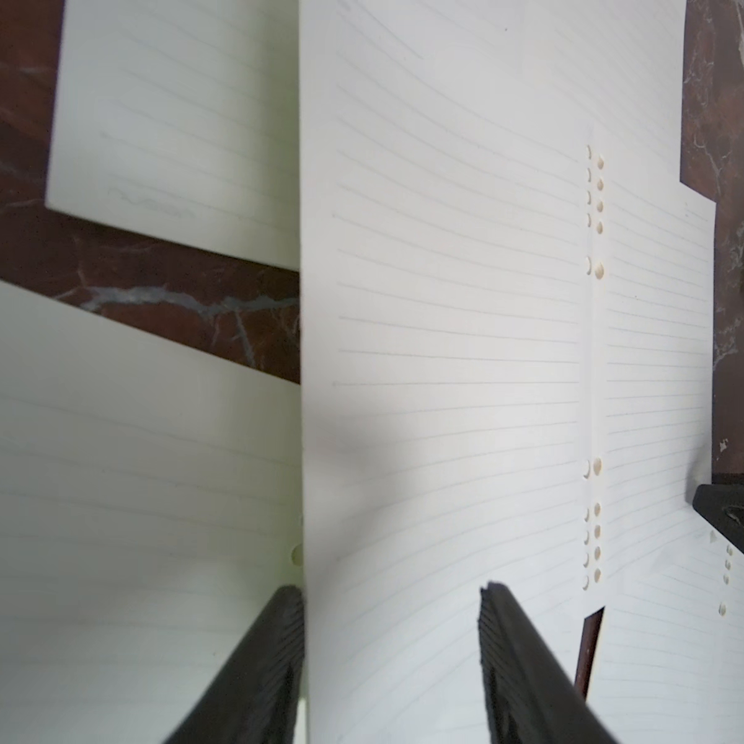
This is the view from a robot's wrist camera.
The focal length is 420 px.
> Along the tool's pointing axis, how far past the tip is the notebook located at (x=50, y=471) in m?
0.008 m
> Is the notebook located at (x=50, y=471) leftward or rightward of the gripper?
1. left
2. right
1.
> In the gripper's own coordinates, how far up or down is the notebook located at (x=50, y=471) from its approach axis?
1. up: 0.030 m
2. down: 0.030 m
1.
